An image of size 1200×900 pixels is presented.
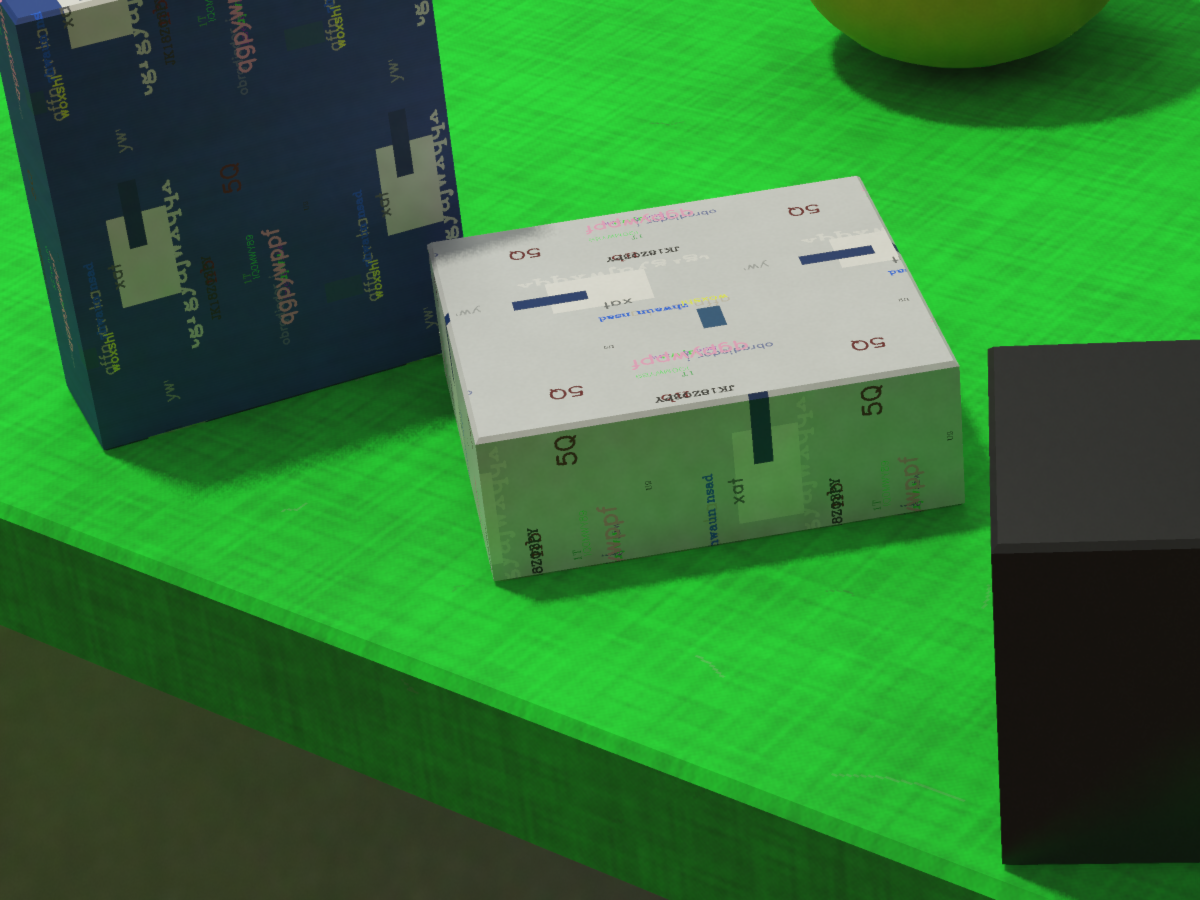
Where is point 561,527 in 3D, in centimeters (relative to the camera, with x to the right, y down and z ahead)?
(-0.6, 1.3, 52.4)

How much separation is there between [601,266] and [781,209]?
0.121 feet

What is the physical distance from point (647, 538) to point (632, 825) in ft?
0.184

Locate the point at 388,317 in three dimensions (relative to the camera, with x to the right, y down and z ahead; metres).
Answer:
(-0.040, -0.025, 0.588)

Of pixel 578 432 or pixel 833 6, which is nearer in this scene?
pixel 578 432

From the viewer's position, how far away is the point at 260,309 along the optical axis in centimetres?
57.6

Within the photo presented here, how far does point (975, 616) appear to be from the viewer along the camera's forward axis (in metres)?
0.506

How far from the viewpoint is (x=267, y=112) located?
1.833ft

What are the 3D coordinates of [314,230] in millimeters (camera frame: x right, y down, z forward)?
(-52, -40, 573)

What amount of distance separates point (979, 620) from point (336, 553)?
0.113 metres

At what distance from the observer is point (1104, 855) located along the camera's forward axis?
0.449 meters

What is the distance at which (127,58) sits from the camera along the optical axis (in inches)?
21.40

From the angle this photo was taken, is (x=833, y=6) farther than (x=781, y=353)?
Yes

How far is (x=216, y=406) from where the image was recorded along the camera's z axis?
58.2 cm

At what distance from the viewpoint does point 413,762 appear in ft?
1.713

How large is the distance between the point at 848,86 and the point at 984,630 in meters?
0.209

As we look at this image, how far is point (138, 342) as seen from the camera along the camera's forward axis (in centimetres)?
57.0

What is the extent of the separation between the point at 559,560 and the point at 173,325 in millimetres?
93

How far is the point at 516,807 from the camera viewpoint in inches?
20.08

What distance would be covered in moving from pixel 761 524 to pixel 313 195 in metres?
0.107

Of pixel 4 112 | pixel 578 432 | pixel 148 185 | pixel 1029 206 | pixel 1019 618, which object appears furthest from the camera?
pixel 4 112

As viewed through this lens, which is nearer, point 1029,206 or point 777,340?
point 777,340

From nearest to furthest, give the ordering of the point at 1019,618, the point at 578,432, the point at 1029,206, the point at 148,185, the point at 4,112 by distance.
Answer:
1. the point at 1019,618
2. the point at 578,432
3. the point at 148,185
4. the point at 1029,206
5. the point at 4,112
